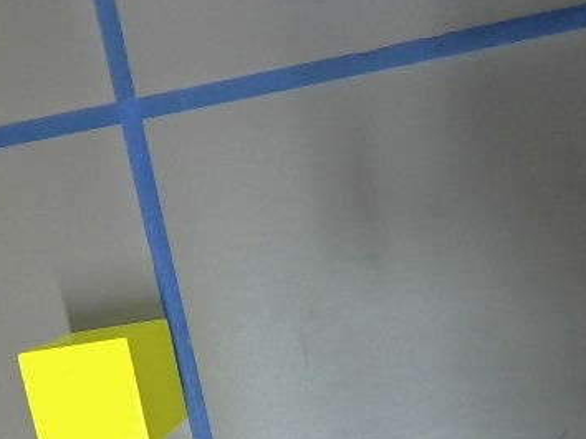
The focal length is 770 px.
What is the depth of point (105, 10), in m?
0.349
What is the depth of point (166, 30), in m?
0.348
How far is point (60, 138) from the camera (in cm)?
36.0
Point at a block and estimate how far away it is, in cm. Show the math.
Pixel: (105, 396)
Edges: (31, 408), (177, 379)
Span in the image = √((177 − 31)² + (408 − 379)²) = 149 px
True span ≈ 6.4 cm
Depth = focal length × true span / span in the image = 770 × 6.4 / 149 = 33.1 cm
